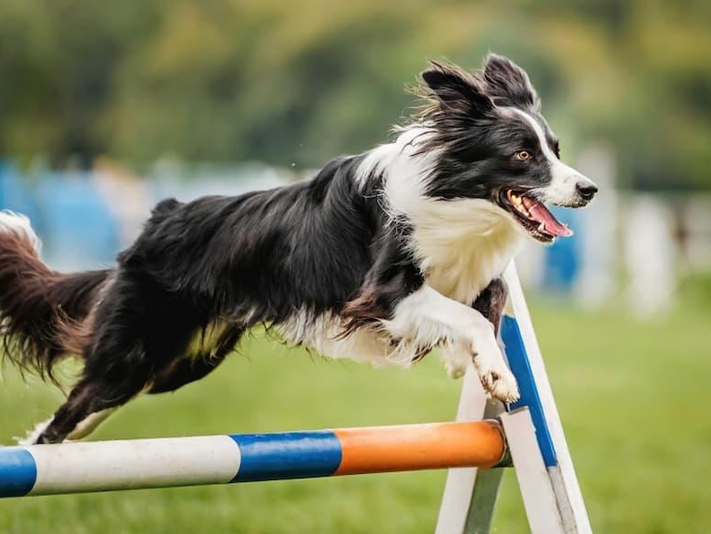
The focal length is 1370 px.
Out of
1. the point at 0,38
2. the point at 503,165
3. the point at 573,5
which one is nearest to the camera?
the point at 503,165

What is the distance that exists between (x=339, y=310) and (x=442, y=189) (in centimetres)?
48

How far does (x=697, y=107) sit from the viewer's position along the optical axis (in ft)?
148

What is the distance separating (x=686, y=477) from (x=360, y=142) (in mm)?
26351

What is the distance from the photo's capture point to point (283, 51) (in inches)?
1687

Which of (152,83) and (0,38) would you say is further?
(152,83)

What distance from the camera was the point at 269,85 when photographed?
4093cm

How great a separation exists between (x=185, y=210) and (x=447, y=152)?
0.88m

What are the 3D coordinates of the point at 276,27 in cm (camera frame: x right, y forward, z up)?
(-263, 4553, 792)

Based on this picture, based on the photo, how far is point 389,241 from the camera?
4102 mm

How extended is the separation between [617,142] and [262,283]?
1572 inches

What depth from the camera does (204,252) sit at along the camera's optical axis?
14.0ft

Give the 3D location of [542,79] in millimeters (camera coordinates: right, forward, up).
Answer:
(5804, 42728, 5818)

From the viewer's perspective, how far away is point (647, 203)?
26.1m

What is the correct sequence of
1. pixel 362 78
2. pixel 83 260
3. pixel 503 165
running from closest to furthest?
1. pixel 503 165
2. pixel 83 260
3. pixel 362 78

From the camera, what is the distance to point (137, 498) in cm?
618

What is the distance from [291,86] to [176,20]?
17.0 feet

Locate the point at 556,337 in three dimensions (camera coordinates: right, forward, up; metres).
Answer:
(2.29, 15.64, -0.80)

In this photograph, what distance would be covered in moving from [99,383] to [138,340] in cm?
18

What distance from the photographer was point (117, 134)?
38.7 metres

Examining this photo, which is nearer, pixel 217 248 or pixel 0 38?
pixel 217 248

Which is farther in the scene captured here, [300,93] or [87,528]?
[300,93]

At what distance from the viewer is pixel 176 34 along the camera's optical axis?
43334mm
